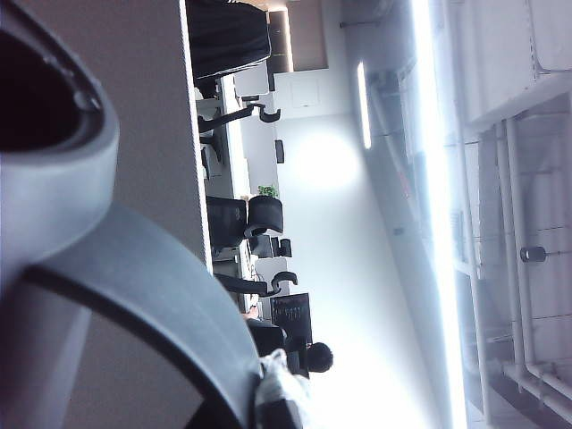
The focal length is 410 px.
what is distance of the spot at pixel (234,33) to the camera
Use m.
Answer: 2.73
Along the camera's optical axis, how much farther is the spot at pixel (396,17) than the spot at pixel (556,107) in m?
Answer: 1.99
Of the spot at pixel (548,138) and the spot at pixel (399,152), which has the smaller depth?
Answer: spot at pixel (548,138)
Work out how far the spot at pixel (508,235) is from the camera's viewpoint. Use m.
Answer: 3.45
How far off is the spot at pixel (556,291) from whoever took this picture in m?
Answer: 3.23
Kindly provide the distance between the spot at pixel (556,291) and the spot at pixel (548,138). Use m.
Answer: 1.23
